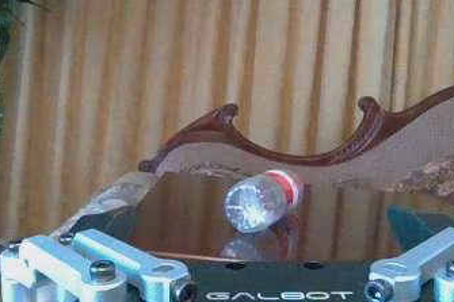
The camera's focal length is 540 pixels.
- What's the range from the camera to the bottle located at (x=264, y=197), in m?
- 0.639 m
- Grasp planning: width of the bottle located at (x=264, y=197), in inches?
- 2.5 in
